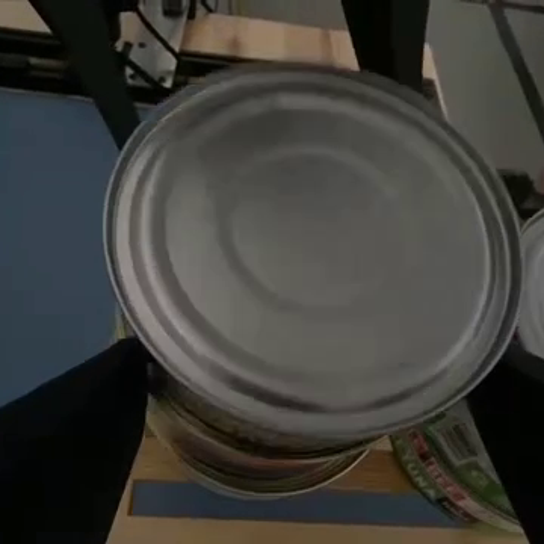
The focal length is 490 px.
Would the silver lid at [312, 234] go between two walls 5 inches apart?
Yes.
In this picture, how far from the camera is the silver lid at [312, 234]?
3.7 inches.
